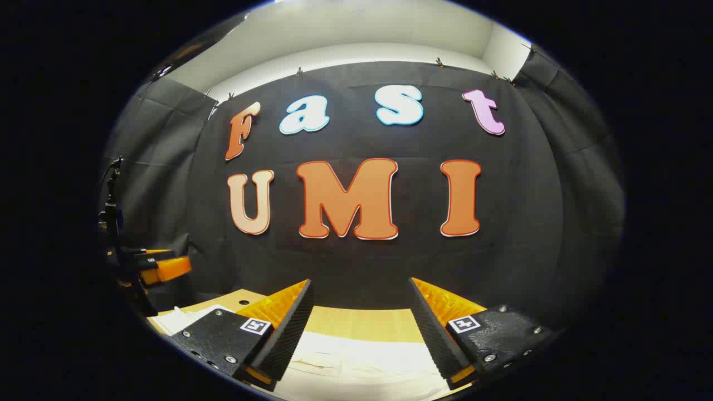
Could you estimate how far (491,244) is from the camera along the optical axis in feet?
1.77

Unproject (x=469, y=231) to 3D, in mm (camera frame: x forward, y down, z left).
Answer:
(534, 106, -396)

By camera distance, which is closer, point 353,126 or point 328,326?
point 328,326

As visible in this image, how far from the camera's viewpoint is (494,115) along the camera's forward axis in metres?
0.48

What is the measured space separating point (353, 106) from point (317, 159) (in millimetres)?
260

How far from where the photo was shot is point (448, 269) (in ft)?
1.86

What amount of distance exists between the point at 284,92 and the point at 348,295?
1.00m

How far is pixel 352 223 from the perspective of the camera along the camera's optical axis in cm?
57.5

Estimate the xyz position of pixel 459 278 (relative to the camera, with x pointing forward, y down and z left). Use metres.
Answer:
(0.567, 0.332, -0.403)

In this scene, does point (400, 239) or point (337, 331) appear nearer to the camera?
point (337, 331)

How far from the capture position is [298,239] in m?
0.61

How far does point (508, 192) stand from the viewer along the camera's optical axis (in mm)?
511

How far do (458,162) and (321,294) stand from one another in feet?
2.50

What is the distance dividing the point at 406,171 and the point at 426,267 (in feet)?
1.27

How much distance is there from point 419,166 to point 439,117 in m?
0.24

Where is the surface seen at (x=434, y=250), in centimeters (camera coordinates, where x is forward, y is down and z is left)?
(56.3, 18.0, -26.9)

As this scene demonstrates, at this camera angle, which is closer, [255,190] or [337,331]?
[337,331]

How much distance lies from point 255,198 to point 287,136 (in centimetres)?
29.7

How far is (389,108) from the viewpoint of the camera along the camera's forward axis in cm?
53.8

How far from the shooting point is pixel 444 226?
54.4cm

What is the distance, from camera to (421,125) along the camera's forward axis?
52.4 cm
